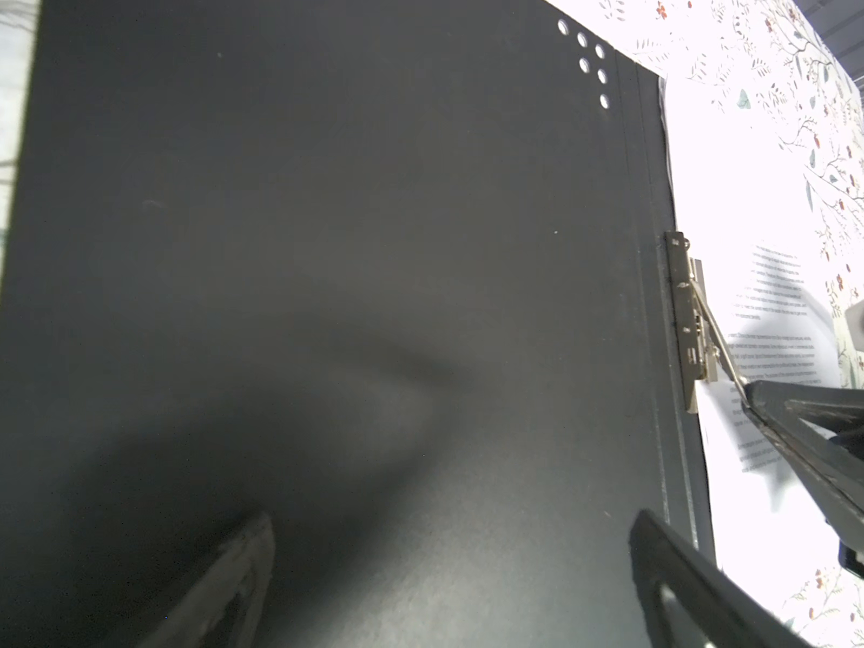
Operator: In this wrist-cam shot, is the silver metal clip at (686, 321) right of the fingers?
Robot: yes
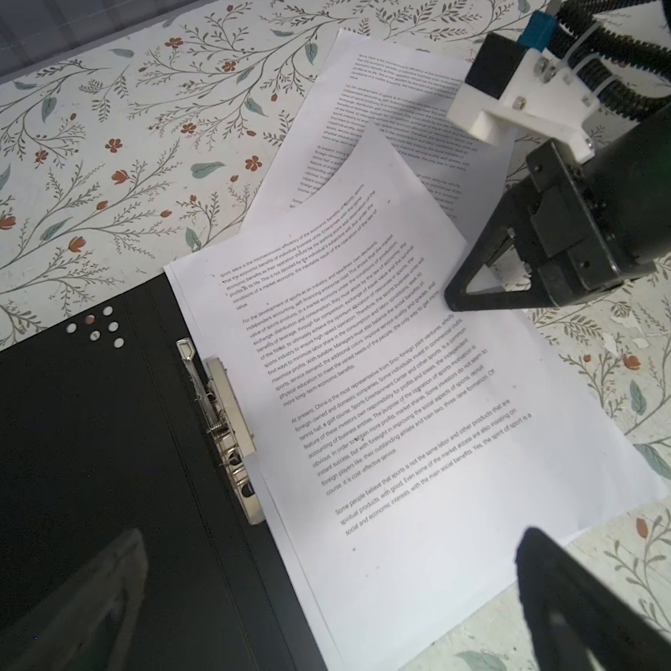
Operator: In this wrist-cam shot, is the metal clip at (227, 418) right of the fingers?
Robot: no
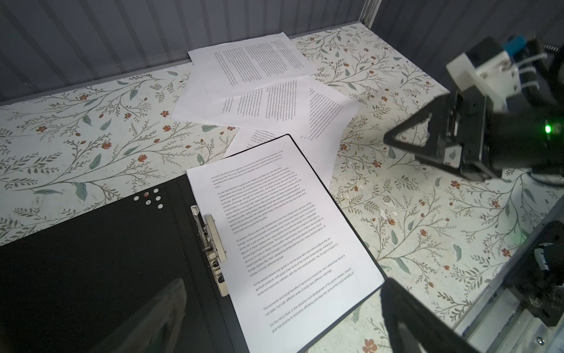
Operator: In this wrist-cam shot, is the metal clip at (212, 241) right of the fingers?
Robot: no
